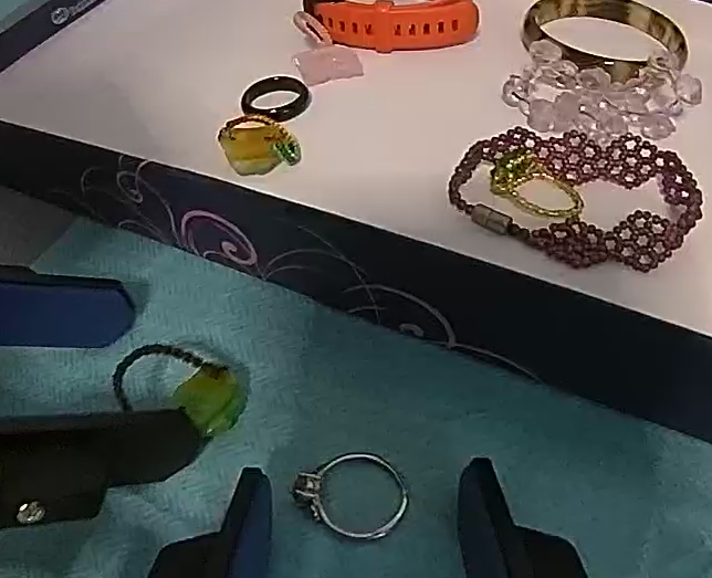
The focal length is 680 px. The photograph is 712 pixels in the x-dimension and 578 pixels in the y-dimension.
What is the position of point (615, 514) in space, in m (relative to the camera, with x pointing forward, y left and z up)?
(0.119, -0.050, -0.043)

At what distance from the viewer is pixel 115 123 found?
0.728 feet

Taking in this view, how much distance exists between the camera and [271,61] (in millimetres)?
237

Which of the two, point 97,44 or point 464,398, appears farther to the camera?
point 97,44

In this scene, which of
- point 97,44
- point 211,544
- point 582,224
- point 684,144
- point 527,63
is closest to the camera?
point 211,544

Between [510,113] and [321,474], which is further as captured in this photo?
[510,113]

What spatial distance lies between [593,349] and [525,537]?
0.04m

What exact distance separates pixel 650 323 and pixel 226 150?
128mm

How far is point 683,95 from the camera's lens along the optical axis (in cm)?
20.4

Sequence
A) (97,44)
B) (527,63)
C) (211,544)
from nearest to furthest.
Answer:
(211,544), (527,63), (97,44)

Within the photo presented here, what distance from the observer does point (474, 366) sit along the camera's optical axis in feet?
0.47

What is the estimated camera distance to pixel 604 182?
18.0cm

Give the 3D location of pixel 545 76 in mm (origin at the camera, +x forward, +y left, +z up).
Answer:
(206, -61, 69)

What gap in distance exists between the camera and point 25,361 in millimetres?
157

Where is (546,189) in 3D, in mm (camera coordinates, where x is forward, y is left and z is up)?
(177, -52, 27)

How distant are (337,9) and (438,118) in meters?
0.06

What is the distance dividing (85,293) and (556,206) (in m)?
0.12

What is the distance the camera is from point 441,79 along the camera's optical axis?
22.0cm

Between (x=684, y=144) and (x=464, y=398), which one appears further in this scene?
(x=684, y=144)

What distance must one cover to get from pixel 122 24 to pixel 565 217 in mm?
206

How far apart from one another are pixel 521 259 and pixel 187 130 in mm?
116

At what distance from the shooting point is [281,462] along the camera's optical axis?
134 mm

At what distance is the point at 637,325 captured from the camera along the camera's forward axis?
0.11 meters
